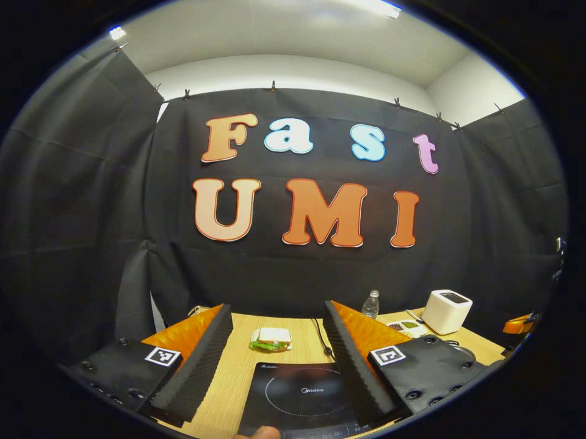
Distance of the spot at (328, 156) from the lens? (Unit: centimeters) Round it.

approximately 84 centimeters

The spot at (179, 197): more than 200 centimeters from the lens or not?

no

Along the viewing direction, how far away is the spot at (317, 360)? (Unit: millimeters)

approximately 465 millimeters

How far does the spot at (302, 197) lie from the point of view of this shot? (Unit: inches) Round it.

approximately 32 inches

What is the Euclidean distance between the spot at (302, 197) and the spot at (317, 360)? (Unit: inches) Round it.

approximately 28 inches

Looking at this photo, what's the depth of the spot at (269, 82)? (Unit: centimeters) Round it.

approximately 90 centimeters

